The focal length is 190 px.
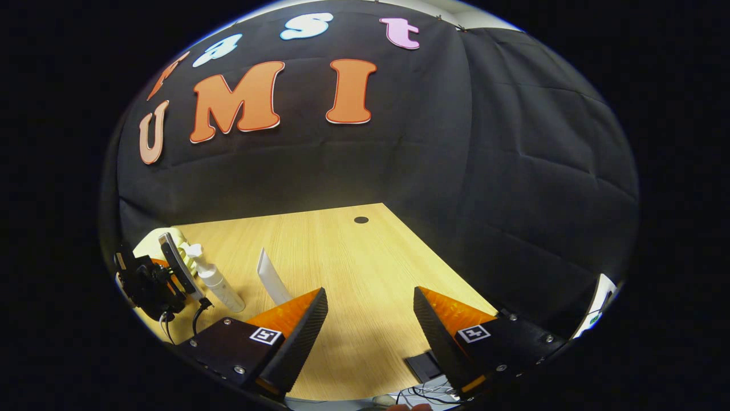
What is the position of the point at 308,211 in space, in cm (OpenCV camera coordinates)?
(-24.3, 0.1, 74.3)

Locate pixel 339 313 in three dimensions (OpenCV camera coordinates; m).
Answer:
(-0.052, 0.224, 0.302)

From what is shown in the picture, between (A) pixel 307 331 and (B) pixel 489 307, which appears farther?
(B) pixel 489 307

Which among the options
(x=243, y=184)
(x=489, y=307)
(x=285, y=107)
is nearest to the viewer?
(x=489, y=307)

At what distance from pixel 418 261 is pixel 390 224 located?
226 mm

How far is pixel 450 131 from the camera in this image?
2.103 feet

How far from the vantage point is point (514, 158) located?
51.7 cm

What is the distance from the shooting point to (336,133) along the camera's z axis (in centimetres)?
59.9

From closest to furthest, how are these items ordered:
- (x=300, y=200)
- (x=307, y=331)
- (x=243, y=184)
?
(x=307, y=331) < (x=243, y=184) < (x=300, y=200)

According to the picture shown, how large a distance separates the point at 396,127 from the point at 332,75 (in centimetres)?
34.6

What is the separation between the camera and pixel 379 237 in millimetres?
568

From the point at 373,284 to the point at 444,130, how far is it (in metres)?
0.704

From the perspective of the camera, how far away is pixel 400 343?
231 mm

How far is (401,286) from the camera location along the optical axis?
0.371 metres

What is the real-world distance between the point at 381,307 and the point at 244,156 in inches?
26.48

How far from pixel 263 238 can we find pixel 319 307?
1.728 feet

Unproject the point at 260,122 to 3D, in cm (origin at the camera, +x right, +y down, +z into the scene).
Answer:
(-35.7, -33.9, 47.3)

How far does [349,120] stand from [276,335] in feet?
2.238

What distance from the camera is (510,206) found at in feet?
1.928

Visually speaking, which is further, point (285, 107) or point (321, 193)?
point (321, 193)

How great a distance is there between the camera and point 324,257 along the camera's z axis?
0.474 m

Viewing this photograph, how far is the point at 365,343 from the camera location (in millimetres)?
233

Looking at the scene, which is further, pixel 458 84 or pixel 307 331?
pixel 458 84
